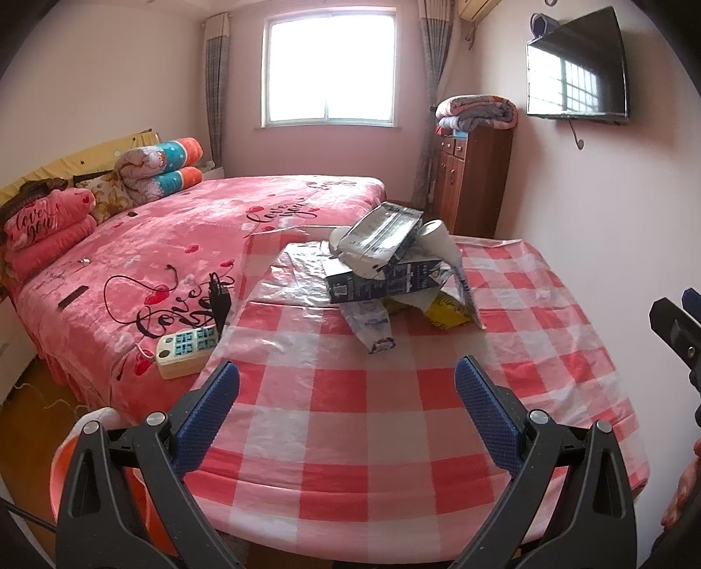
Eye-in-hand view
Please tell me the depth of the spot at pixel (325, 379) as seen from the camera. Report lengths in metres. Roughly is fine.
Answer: Approx. 0.28 metres
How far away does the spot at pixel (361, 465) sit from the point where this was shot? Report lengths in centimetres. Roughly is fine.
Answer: Approx. 20 centimetres
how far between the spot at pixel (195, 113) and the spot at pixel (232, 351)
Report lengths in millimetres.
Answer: Approx. 3191 millimetres
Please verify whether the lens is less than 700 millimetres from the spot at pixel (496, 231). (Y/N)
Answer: N
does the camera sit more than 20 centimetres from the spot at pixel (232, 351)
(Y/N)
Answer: Y
